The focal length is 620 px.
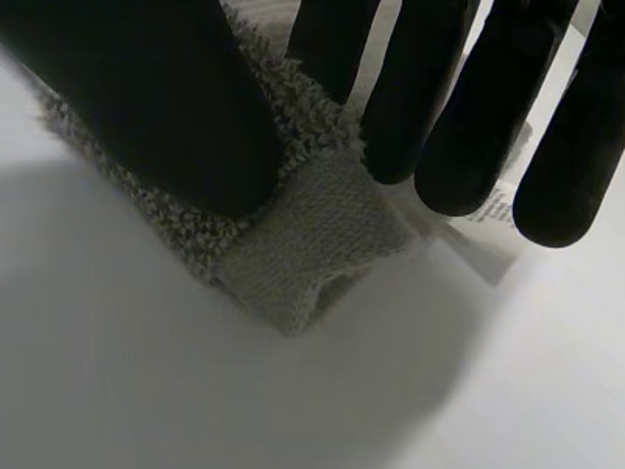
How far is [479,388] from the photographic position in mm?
265

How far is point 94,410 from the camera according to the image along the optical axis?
0.200m

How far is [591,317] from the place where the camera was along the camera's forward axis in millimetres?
324

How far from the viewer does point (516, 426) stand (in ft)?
0.864

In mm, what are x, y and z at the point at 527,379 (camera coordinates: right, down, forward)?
(100, 68, 280)

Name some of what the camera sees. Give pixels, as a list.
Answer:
- small white label (496, 236)

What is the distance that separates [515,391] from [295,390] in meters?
0.107

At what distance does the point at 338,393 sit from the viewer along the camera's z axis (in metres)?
0.238

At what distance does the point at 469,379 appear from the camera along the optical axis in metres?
0.265

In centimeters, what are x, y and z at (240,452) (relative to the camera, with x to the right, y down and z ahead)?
(-2.4, 7.4, 21.2)

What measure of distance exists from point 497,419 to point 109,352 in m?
0.161

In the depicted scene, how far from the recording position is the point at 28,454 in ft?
0.622

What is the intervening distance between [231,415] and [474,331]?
0.407 ft

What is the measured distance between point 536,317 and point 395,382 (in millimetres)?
100

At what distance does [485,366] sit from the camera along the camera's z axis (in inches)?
10.74
